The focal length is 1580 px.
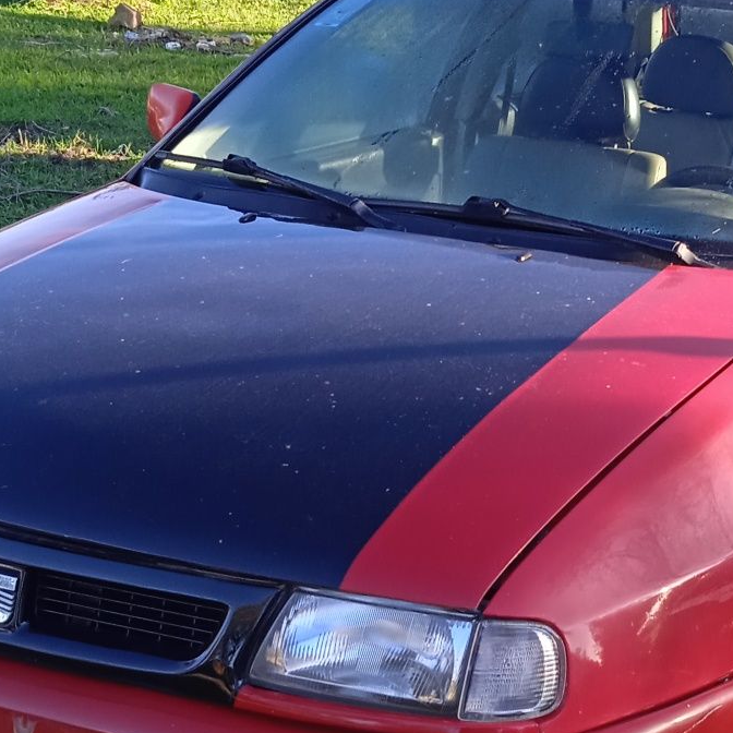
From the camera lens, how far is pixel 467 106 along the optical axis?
3.56 meters

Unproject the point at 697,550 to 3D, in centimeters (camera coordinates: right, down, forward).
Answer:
(48, 26, 225)

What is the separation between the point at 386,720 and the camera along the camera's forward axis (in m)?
2.02

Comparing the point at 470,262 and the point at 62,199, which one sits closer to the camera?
the point at 470,262

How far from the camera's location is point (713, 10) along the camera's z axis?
3.45 meters

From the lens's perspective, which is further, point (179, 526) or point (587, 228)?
point (587, 228)

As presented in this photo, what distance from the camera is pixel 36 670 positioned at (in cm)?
217

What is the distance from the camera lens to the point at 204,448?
228cm

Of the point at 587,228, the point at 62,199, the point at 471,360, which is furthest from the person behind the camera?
the point at 62,199

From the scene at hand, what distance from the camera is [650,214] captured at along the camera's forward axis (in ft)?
10.2

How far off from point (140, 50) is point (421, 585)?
11.7 meters

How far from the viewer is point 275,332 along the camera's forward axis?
2.61 meters

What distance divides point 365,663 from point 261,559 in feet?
0.66

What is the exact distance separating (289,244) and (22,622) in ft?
3.47

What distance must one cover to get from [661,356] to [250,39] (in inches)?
482

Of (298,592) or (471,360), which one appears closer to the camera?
(298,592)

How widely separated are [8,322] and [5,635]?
2.28ft

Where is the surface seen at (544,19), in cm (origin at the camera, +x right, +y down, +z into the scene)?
(40, -77, 362)

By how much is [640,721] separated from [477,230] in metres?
1.22

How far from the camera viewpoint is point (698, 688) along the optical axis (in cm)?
224

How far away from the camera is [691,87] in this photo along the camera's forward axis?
3.38 m

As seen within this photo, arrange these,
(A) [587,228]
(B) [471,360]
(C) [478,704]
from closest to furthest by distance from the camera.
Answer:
(C) [478,704]
(B) [471,360]
(A) [587,228]

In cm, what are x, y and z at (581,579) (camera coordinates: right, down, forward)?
(29, 28, 209)
